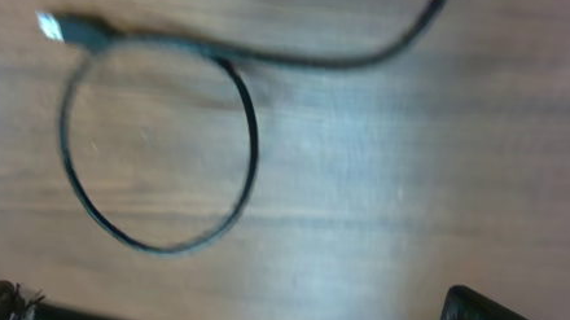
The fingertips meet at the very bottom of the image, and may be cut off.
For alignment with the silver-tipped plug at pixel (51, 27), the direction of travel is left.
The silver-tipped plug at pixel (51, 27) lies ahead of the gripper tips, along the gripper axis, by 161 mm.
